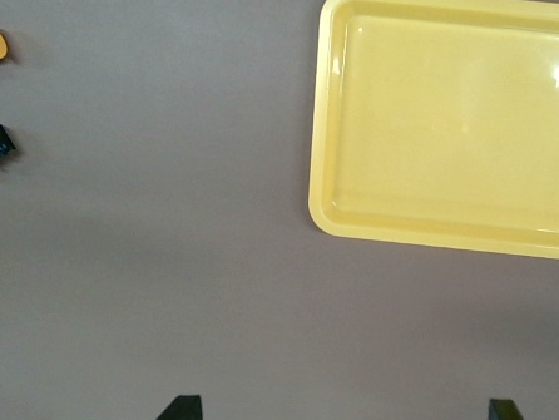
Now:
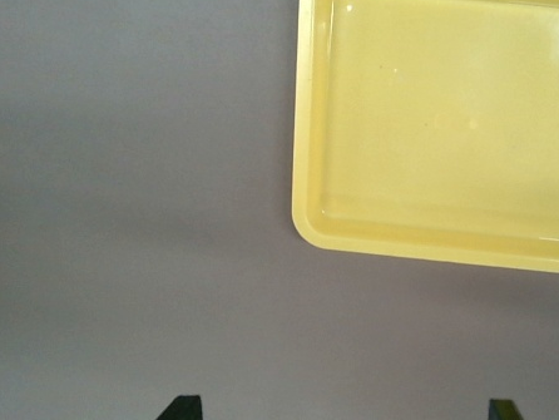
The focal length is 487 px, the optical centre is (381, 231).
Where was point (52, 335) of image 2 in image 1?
[86, 320]
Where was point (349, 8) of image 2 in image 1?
[360, 30]
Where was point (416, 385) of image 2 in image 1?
[417, 366]
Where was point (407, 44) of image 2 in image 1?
[409, 61]
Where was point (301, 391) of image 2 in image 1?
[312, 373]
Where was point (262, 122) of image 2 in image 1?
[284, 126]
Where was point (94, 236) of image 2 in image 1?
[131, 227]
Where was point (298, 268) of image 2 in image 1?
[312, 257]
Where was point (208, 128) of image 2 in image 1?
[237, 132]
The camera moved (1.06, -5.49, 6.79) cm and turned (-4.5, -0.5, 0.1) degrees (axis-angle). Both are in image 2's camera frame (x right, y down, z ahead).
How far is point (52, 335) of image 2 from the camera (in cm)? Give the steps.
In image 1: (86, 320)
Lens distortion: small
Without the rotation = (86, 320) rotated by (4.5, 0.5, -0.1) degrees = (95, 281)
Parallax in y = 281 - 335 = -54 px
Pixels from centre = 281 - 231 = 50 px
Depth = (focal length * move down - pixels from centre * move ahead) / parallax = (487 * (-5.49) - 50 * 6.79) / (-54) = (-2673.63 - 339.5) / (-54) = -3013.13 / (-54) = 55.8 cm
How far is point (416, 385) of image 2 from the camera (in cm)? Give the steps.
In image 1: (417, 366)
Lens distortion: small
Without the rotation = (417, 366) rotated by (4.5, 0.5, -0.1) degrees = (421, 326)
Parallax in y = 326 - 385 = -59 px
Pixels from centre = 326 - 231 = 95 px
Depth = (focal length * move down - pixels from centre * move ahead) / parallax = (487 * (-5.49) - 95 * 6.79) / (-59) = (-2673.63 - 645.05) / (-59) = -3318.68 / (-59) = 56.2 cm
